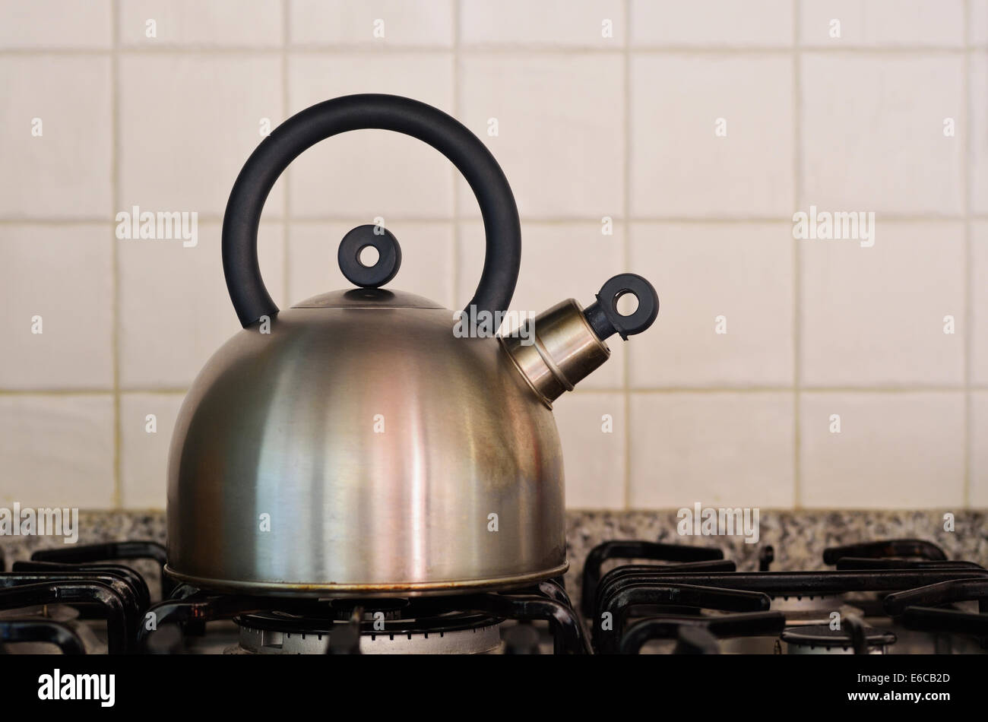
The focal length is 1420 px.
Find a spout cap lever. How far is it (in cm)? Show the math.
Location: (615, 318)
Endpoints: (591, 326), (654, 289)
Size in pixels = √((654 - 591)² + (326 - 289)²) = 73 px
Actual size ≈ 3.8 cm
Distance from the camera = focal length × actual size / size in pixels = 1420 × 3.8 / 73 = 73.9 cm
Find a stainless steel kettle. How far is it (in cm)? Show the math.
Location: (381, 407)
Endpoints: (289, 593), (495, 162)
Size in pixels = √((495 - 289)² + (593 - 162)²) = 478 px
Actual size ≈ 23.6 cm
Distance from the camera = focal length × actual size / size in pixels = 1420 × 23.6 / 478 = 70.1 cm
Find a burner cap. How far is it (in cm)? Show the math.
Location: (833, 636)
Endpoints: (781, 635), (894, 638)
Size in pixels = √((894 - 781)² + (638 - 635)²) = 113 px
Actual size ≈ 5.8 cm
Distance from the camera = focal length × actual size / size in pixels = 1420 × 5.8 / 113 = 72.9 cm
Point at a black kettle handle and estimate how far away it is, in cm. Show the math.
Location: (356, 121)
Endpoints: (226, 204), (508, 185)
Size in pixels = √((508 - 226)² + (204 - 185)²) = 283 px
Actual size ≈ 14.7 cm
Distance from the camera = focal length × actual size / size in pixels = 1420 × 14.7 / 283 = 73.8 cm
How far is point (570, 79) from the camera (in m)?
0.95
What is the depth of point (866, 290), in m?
0.95
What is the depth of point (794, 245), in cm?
94.6
